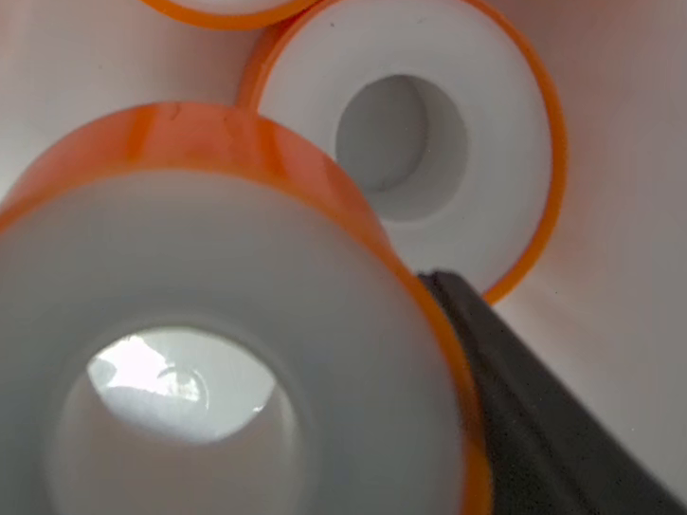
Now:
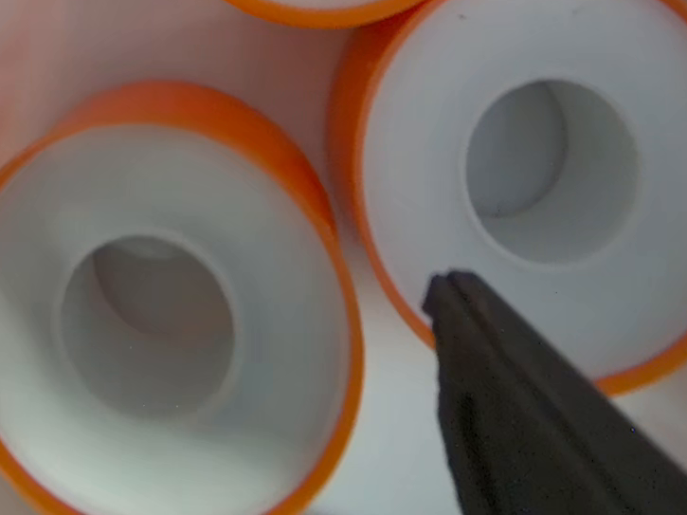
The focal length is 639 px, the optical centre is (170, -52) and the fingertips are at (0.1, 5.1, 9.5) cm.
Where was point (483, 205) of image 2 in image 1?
[364, 178]
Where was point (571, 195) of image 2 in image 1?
[431, 167]
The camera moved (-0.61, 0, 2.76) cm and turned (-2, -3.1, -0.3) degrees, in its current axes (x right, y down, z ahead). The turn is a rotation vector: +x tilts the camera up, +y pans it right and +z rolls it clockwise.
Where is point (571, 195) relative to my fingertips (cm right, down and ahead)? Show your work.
In image 1: (431, 167)
Lens distortion: small
Without the rotation = (431, 167) rotated by (2, 3.1, 0.3) degrees = (468, 149)
Parallax in x = 468 − 571 = -103 px
Pixels from centre = 468 − 170 = 298 px
Depth = (focal length × move right − pixels from centre × move ahead) ÷ parallax = (639 × (-0.61) − 298 × 2.76) ÷ (-103) = (-389.79 − 822.48) ÷ (-103) = -1212.27 ÷ (-103) = 11.8 cm
Right of the camera ≈ 7.5 cm
Down from the camera ≈ 4.2 cm
Offset = (right, down, depth) − fingertips = (7.5, 4.2, 11.8) − (0.1, 5.1, 9.5) = (7.4, -0.9, 2.3) cm
Would closing now pinch that exact spot? no
